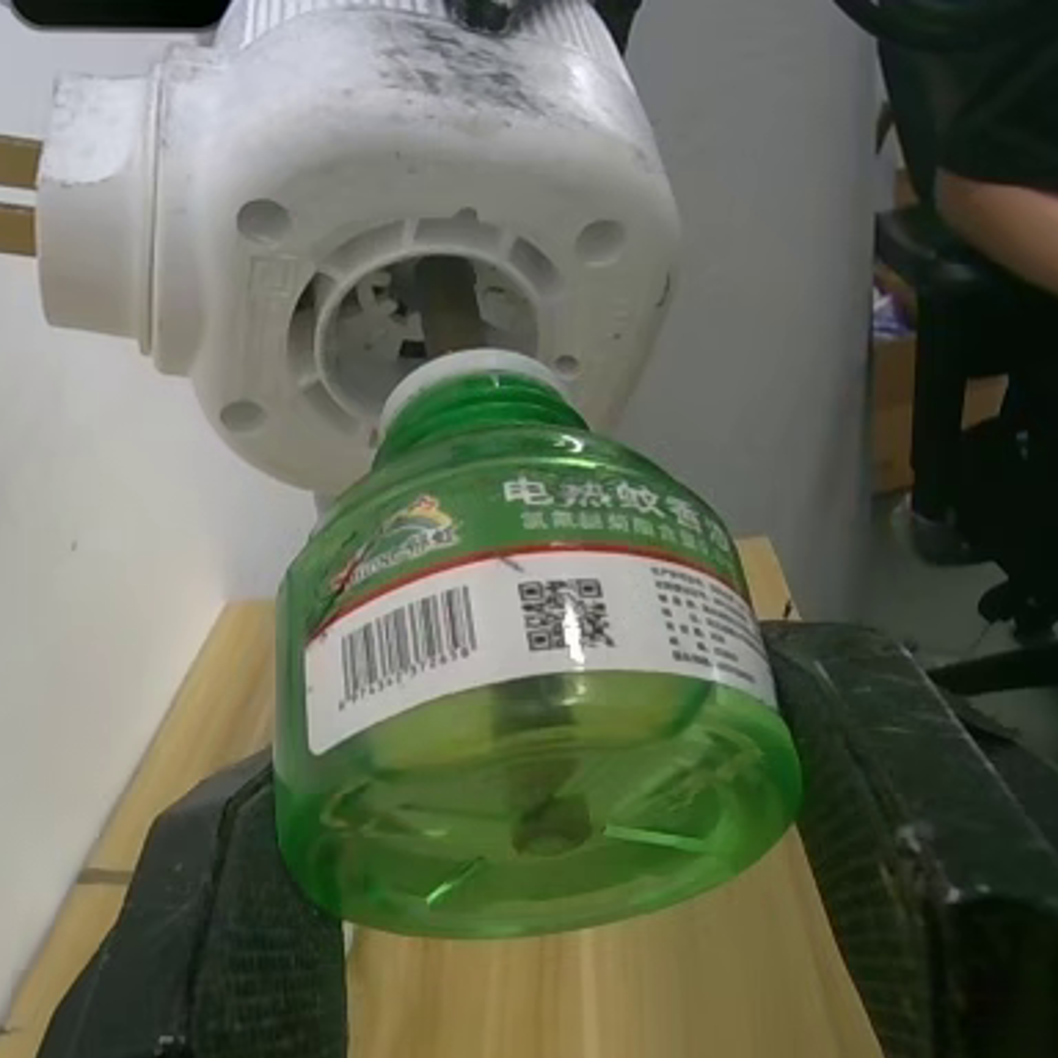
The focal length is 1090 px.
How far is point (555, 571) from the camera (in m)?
0.077
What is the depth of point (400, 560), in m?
0.080
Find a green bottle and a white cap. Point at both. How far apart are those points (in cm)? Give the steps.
Green bottle: pixel (535, 737), depth ≈ 7.2 cm
White cap: pixel (472, 359), depth ≈ 10.3 cm
Difference across the image ≈ 3.3 cm
Depth difference = 10.3 - 7.2 = 3.1 cm
Total distance = √(difference across the image² + depth difference²) = √(3.3² + 3.1²) = 4.5 cm
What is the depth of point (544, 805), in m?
0.080
